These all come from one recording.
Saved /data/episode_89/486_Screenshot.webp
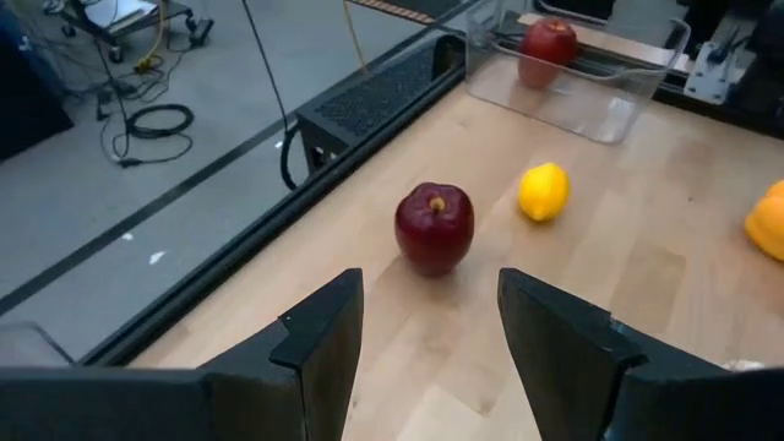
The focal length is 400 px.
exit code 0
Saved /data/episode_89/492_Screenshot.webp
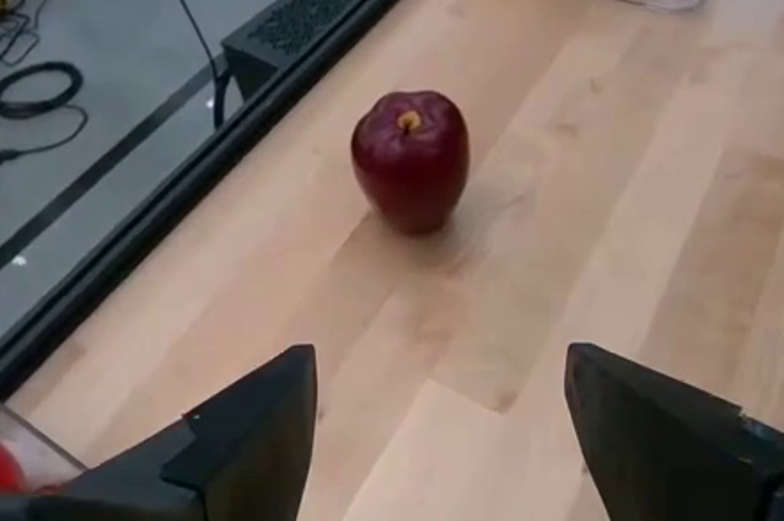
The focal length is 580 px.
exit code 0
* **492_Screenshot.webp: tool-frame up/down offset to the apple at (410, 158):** 1 centimetre up
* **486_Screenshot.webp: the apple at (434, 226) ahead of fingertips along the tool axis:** 21 centimetres
